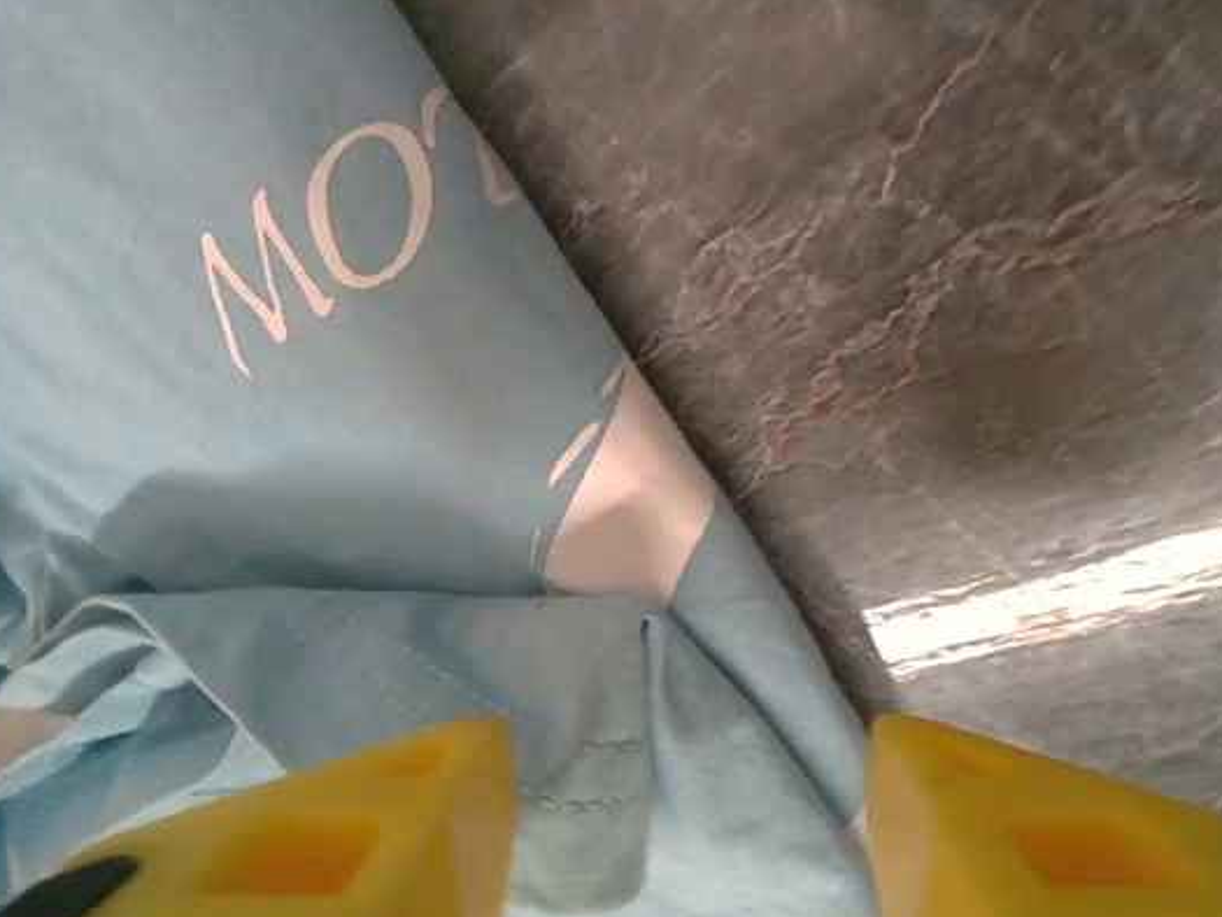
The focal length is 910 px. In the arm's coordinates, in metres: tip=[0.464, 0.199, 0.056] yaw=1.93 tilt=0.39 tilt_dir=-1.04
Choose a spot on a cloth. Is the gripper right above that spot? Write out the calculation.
Cloth: at (308, 471)
Going straight down, the gripper lands at: (762, 610)
Gap right in the picture ≈ -0.060 m
Gap up in the picture ≈ 0.011 m
Picture right, in the arm's axes = (cos(yaw), sin(yaw)) = (cos(1.93), sin(1.93)) = (-0.352, 0.936)
Picture up, in the arm's axes = (-sin(yaw), cos(yaw)) = (-0.936, -0.352)
Move = gap right × picture right + gap up × picture up = -0.060 × (-0.352, 0.936) + 0.011 × (-0.936, -0.352) = (0.011, -0.060) m
Goal = tip + move = (0.464, 0.199) + (0.011, -0.060) = (0.475, 0.139) m
Distance to move = √(0.011² + (-0.060)²) = 0.061 m
Lined up (within 0.02 m)? 0.061 ≥ 0.02, so no
